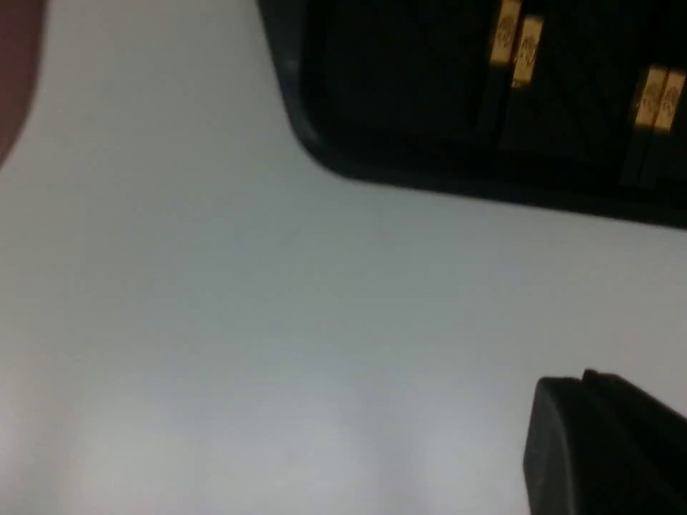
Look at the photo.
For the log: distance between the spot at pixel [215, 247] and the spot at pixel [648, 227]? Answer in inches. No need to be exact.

Straight line: 6 inches.

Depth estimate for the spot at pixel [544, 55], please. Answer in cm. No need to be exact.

Depth: 21 centimeters.

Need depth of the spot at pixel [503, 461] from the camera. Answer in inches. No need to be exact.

Looks like 11 inches.

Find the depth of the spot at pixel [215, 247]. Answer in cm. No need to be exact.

22 centimeters from the camera.

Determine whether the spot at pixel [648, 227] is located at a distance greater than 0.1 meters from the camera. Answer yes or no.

yes

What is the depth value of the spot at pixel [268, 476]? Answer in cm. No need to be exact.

The depth is 25 centimeters.

